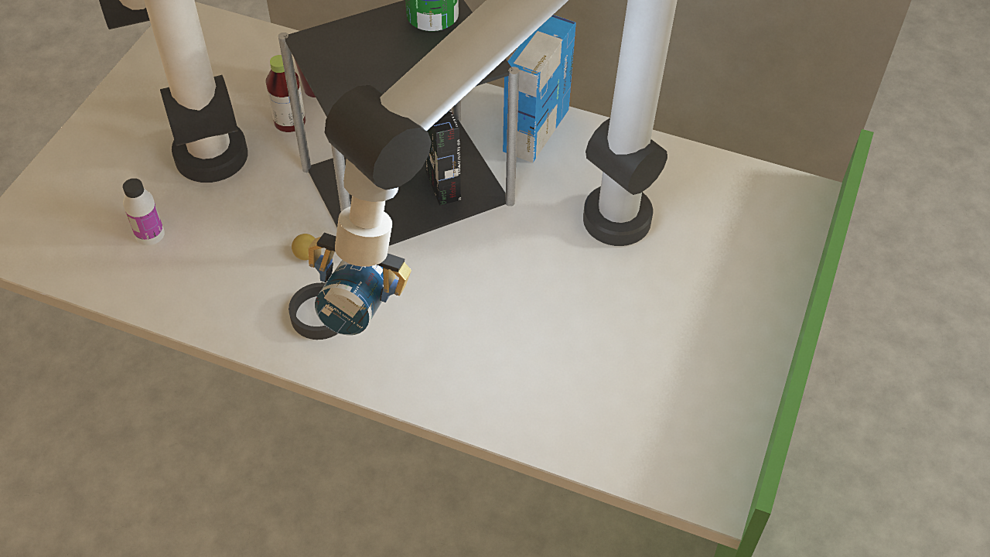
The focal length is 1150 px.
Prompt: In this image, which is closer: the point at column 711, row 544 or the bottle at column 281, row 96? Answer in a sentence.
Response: Of the point at column 711, row 544 and the bottle at column 281, row 96, the one in front from the camera's view is the bottle at column 281, row 96.

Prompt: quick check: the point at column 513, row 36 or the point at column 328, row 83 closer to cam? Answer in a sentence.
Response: Between the point at column 328, row 83 and the point at column 513, row 36, the nearer to the camera turns out to be the point at column 513, row 36.

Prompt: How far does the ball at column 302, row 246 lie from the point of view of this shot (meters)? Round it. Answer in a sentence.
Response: Along the camera's viewing axis, the ball at column 302, row 246 is 1.8 m out.

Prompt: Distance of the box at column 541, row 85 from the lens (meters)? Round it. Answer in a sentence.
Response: From the viewpoint of this photo, the box at column 541, row 85 is 1.9 m away.

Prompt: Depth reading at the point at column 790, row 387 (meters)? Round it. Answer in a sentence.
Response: Along the camera's viewing axis, the point at column 790, row 387 is 1.6 m out.

